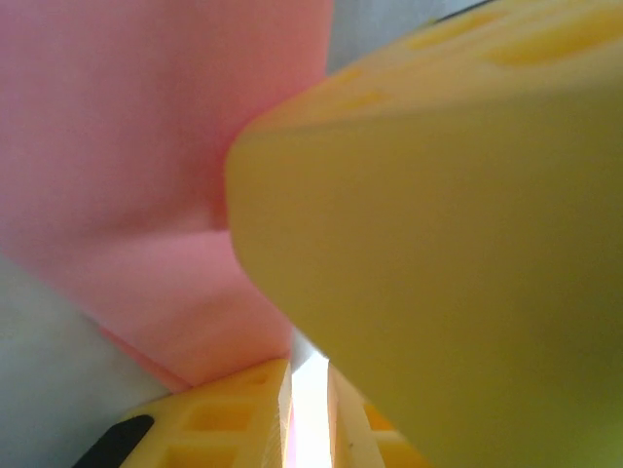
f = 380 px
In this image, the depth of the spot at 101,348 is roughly 5.9 cm.
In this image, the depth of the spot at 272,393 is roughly 7.2 cm.
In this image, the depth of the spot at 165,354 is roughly 6.9 cm.
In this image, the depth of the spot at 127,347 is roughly 6.2 cm.
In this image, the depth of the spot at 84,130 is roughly 4.7 cm.
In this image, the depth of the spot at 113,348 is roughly 6.1 cm.
